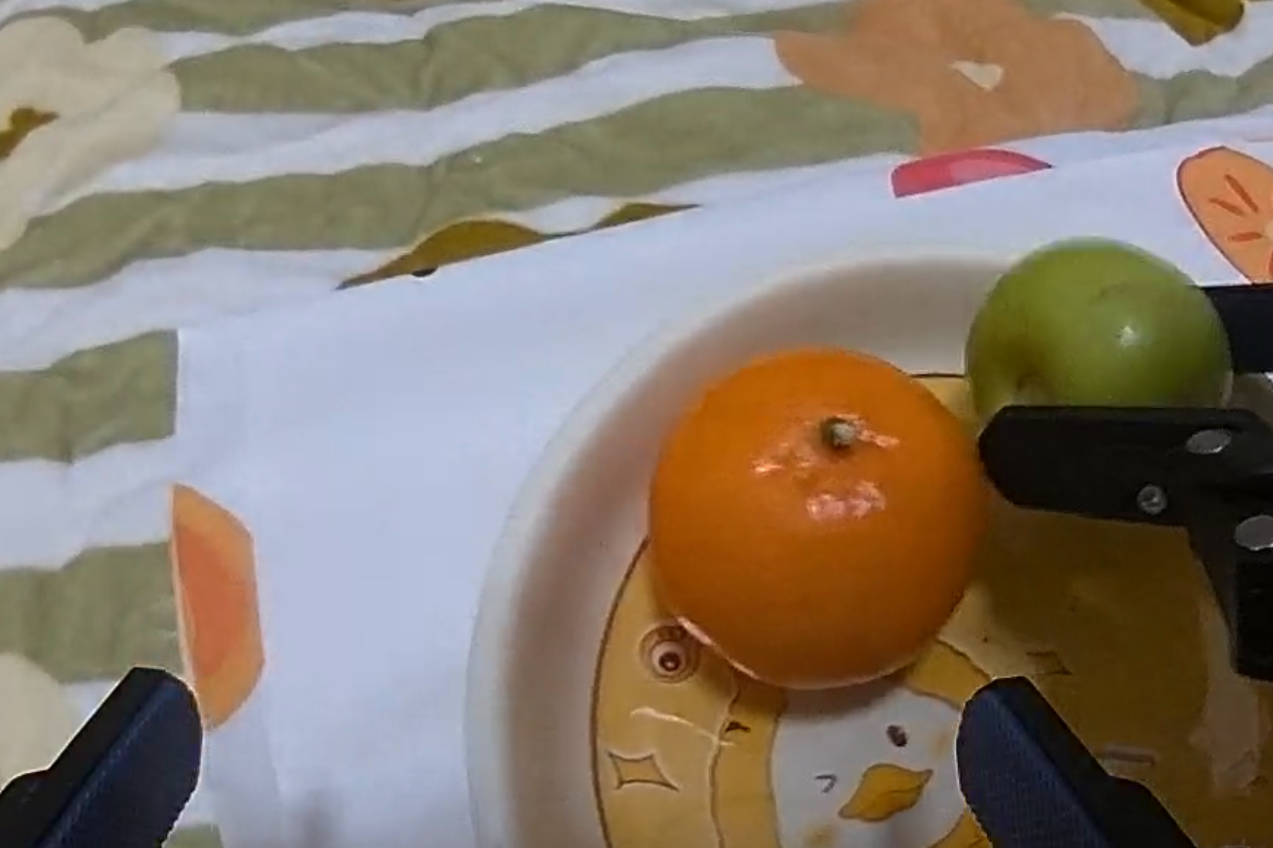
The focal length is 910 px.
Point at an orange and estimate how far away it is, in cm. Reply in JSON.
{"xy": [811, 539], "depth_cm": 13.4}
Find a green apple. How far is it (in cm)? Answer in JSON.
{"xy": [1088, 320], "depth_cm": 14.4}
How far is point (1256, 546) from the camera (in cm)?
8.3
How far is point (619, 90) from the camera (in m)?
0.565
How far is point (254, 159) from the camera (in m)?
0.551
